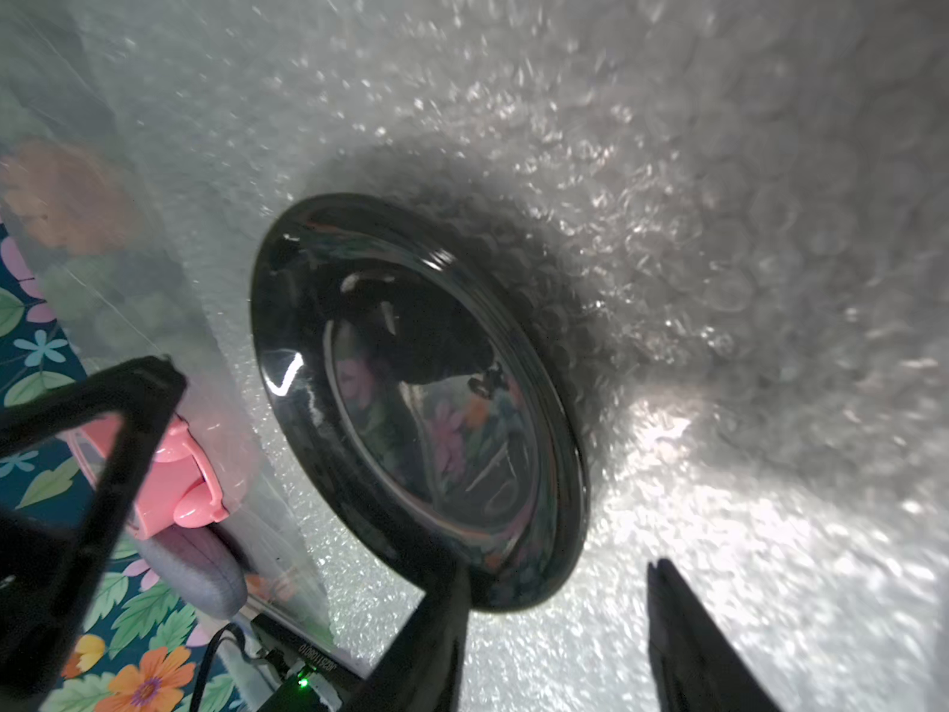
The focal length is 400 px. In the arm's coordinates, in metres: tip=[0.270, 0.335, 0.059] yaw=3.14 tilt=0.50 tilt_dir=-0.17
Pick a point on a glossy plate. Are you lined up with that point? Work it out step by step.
Glossy plate: pixel (418, 407)
Spot straight below the gripper: (578, 513)
Error right in the image ≈ -0.061 m
Error up in the image ≈ 0.016 m
Image right, in the arm's axes = (cos(yaw), sin(yaw)) = (cos(3.14), sin(3.14)) = (-1.000, 0.002)
Image up, in the arm's axes = (-sin(yaw), cos(yaw)) = (-0.002, -1.000)
Move = error right · image right + error up · image up = -0.061 · (-1.000, 0.002) + 0.016 · (-0.002, -1.000) = (0.061, -0.016) m
Target = tip + move = (0.270, 0.335) + (0.061, -0.016) = (0.331, 0.319) m
Distance to move = √(0.061² + (-0.016)²) = 0.063 m
Lined up (within 0.02 m)? 0.063 ≥ 0.02, so no
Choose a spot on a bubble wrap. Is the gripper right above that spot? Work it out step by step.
Bubble wrap: pixel (723, 178)
Spot straight below the gripper: (578, 513)
Error right in the image ≈ 0.023 m
Error up in the image ≈ 0.084 m
Image right, in the arm's axes = (cos(yaw), sin(yaw)) = (cos(3.14), sin(3.14)) = (-1.000, 0.002)
Image up, in the arm's axes = (-sin(yaw), cos(yaw)) = (-0.002, -1.000)
Move = error right · image right + error up · image up = 0.023 · (-1.000, 0.002) + 0.084 · (-0.002, -1.000) = (-0.023, -0.084) m
Target = tip + move = (0.270, 0.335) + (-0.023, -0.084) = (0.247, 0.251) m
Distance to move = √((-0.023)² + (-0.084)²) = 0.087 m
Lined up (within 0.02 m)? 0.087 ≥ 0.02, so no
